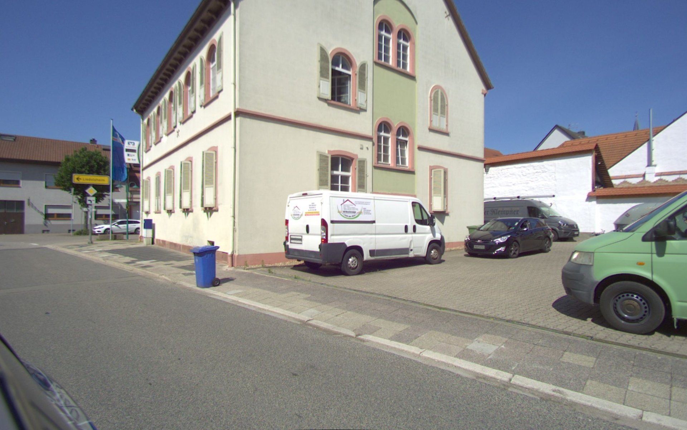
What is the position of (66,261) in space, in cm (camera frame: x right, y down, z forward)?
(-1107, 187, 1453)

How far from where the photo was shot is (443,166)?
1670 cm

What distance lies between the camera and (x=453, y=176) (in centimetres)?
1716

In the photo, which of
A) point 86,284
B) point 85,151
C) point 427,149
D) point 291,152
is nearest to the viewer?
point 86,284

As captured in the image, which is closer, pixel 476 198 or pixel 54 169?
pixel 476 198

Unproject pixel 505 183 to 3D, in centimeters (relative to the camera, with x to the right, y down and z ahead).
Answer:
(1187, -207, 2532)

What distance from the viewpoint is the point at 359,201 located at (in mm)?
9602

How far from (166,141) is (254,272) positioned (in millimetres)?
10852

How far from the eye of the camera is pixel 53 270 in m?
11.6

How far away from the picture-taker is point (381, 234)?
9985mm

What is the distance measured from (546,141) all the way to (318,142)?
160 ft

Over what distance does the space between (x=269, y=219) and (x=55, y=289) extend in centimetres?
544

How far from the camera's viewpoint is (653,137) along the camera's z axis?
30647 mm

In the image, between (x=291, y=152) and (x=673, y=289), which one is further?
(x=291, y=152)

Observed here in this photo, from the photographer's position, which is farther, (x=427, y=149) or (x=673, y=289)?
(x=427, y=149)

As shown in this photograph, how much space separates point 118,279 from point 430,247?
29.7 ft

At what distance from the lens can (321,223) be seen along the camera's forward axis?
8.99 metres

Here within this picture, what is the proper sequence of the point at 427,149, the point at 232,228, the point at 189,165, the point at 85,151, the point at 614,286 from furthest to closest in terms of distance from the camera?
the point at 85,151 > the point at 427,149 > the point at 189,165 > the point at 232,228 > the point at 614,286

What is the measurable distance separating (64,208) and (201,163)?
33319mm

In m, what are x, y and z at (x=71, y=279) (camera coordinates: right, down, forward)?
(-7.10, 1.70, 9.51)

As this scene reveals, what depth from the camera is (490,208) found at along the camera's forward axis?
23.6 metres

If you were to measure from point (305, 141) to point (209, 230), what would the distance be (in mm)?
4479

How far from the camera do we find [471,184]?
18.1m
